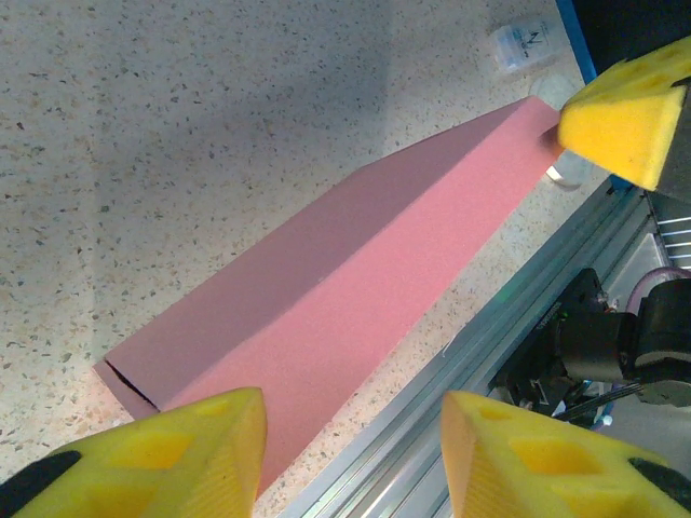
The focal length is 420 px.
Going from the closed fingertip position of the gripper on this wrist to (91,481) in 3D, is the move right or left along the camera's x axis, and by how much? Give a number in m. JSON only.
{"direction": "left", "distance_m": 0.036}

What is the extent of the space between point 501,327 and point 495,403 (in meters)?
0.314

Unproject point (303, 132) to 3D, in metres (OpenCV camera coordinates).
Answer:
(-0.027, -0.081, 0.271)

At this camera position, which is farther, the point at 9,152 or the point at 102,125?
the point at 102,125

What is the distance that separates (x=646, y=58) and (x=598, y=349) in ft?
0.869

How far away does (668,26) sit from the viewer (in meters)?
0.479

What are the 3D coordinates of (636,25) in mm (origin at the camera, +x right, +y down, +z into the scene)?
(349, -280, 499)

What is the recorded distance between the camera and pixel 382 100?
0.314 meters

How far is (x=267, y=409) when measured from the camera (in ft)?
0.329

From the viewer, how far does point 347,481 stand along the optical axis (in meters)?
0.263

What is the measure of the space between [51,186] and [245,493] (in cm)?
17.8

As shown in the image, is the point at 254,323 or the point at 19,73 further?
the point at 19,73

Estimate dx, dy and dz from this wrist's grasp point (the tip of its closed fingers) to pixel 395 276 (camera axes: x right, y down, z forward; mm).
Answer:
(14, -29, 35)

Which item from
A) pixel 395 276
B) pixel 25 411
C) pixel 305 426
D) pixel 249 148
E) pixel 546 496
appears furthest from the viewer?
pixel 249 148

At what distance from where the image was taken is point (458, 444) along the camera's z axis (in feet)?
0.258

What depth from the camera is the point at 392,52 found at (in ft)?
1.067

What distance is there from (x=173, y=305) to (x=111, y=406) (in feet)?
0.174

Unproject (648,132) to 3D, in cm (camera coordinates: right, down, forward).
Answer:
(10.1, -4.2, 13.9)

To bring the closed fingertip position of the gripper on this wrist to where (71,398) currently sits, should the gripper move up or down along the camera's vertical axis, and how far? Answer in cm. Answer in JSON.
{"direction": "down", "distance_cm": 2.9}

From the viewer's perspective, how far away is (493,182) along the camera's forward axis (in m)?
0.157

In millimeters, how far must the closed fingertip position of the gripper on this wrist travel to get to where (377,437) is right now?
207

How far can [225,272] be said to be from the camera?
0.214 m

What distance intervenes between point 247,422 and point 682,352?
0.330 m

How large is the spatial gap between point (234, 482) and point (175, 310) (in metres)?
0.135

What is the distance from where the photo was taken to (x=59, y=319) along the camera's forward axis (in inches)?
7.35

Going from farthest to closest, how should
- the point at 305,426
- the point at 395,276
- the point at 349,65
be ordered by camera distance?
the point at 349,65 → the point at 395,276 → the point at 305,426
